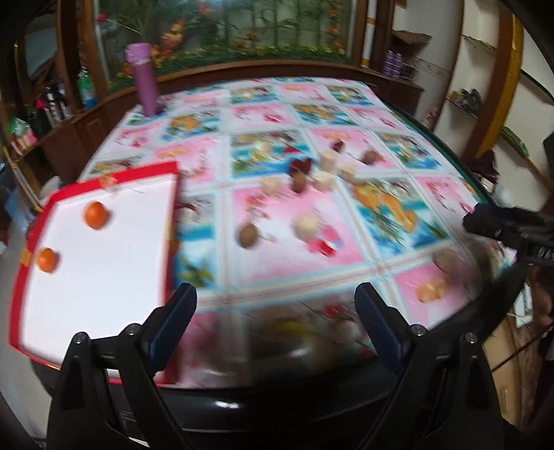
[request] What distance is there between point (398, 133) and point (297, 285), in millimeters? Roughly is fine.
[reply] 420
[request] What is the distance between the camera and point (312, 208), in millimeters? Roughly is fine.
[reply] 233
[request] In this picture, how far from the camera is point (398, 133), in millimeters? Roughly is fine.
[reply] 382
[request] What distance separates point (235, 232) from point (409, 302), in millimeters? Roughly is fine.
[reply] 184
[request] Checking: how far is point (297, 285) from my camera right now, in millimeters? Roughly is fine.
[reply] 176
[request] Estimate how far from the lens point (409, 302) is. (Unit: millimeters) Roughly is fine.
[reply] 159
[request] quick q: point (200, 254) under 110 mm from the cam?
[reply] nope
